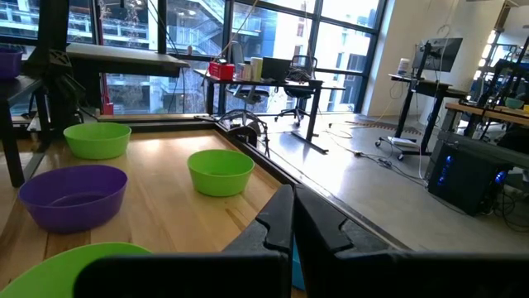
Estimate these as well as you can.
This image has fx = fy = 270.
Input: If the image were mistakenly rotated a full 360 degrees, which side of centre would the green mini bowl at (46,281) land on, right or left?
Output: left
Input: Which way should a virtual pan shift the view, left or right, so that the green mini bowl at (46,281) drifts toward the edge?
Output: right
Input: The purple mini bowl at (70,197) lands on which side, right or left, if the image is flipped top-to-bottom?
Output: left
